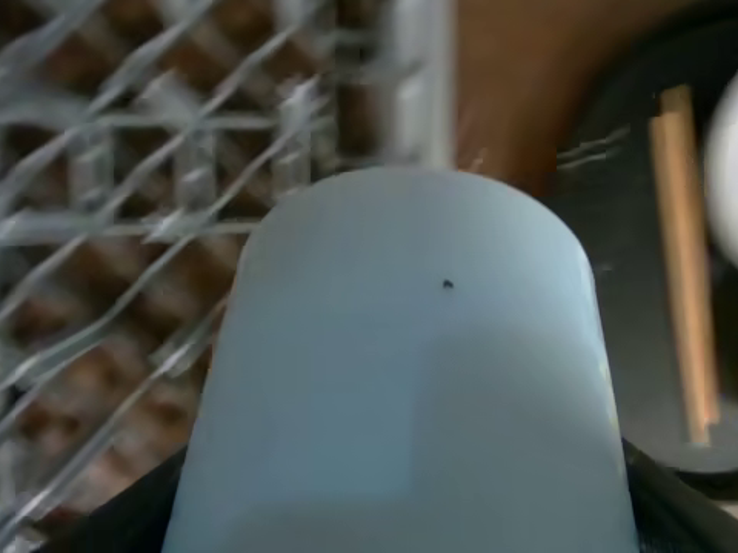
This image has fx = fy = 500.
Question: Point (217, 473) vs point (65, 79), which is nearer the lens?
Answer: point (217, 473)

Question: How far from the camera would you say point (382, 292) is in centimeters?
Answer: about 7.1 cm

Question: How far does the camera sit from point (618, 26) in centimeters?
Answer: about 31.0 cm

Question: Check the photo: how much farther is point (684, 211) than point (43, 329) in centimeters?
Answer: about 4.9 cm

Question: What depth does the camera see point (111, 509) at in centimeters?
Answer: about 6.7 cm

